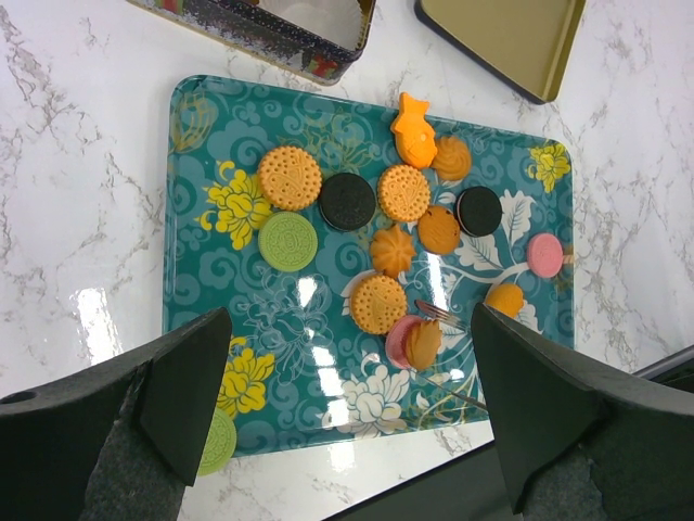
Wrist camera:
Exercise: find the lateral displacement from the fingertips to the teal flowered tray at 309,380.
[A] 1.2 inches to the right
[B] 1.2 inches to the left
B
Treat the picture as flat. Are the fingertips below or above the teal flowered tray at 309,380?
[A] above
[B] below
A
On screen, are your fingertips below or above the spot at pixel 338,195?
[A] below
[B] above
A
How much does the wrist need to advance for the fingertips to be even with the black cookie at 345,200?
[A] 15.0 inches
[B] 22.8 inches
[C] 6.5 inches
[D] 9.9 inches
C
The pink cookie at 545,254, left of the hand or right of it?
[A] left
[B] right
B
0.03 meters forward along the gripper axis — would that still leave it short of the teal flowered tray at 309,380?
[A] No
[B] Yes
B
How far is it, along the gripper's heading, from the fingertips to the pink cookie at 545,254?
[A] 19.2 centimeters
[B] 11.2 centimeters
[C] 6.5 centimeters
A
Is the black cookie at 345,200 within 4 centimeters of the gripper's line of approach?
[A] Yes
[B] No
B
